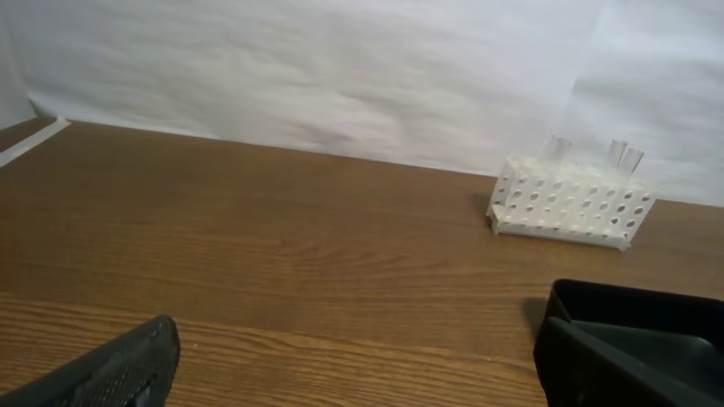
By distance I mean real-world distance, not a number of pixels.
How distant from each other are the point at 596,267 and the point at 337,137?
41.6cm

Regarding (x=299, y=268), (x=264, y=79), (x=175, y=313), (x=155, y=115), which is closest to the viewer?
(x=175, y=313)

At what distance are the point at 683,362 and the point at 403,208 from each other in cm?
32.0

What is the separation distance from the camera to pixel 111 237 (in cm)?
38.5

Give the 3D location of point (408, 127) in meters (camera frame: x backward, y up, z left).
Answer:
(-0.607, 0.128, -0.091)

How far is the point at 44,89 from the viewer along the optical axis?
2.012 feet

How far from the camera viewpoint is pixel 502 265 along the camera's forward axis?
0.424 metres

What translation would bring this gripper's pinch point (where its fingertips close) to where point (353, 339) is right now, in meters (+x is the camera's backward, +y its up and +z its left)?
(-0.214, -0.079, 0.001)

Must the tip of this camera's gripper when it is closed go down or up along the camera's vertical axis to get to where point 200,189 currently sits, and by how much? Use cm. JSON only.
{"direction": "up", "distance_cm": 5.6}

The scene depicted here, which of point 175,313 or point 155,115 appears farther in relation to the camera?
point 155,115

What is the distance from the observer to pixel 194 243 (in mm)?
393

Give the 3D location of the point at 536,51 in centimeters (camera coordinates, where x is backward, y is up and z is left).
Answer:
(-54.1, 22.7, -27.1)

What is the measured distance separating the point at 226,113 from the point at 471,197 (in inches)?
16.54

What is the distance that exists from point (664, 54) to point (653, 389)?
666mm

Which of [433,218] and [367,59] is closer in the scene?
[433,218]

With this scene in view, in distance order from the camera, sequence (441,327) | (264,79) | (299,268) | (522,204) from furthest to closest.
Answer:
1. (264,79)
2. (522,204)
3. (299,268)
4. (441,327)

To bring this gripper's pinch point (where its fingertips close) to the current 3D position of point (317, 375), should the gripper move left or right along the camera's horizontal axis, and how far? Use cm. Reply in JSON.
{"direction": "left", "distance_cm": 2.8}

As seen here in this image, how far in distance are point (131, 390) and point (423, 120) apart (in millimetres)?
572

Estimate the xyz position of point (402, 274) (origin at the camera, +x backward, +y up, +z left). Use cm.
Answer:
(-39.0, -7.4, -5.1)

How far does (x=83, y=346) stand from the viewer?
274mm

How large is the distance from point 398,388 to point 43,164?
0.548 meters

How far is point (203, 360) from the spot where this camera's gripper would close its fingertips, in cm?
23.0

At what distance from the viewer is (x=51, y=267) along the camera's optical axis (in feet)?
1.115

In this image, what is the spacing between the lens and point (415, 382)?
282 mm

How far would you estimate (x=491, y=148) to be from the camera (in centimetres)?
61.4

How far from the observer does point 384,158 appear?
0.638 metres

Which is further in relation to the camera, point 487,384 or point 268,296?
point 268,296
